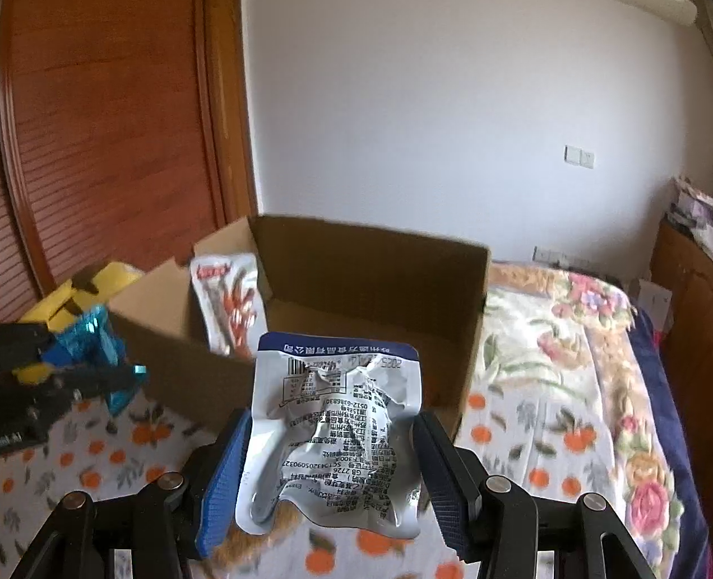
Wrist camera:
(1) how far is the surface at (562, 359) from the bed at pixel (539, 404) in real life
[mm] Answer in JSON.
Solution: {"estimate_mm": 549}
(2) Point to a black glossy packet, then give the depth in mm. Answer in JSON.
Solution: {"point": null, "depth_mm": null}
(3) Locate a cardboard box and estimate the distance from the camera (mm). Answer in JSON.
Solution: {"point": [342, 314], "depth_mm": 445}
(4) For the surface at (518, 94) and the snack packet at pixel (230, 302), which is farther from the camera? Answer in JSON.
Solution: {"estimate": "surface at (518, 94)"}
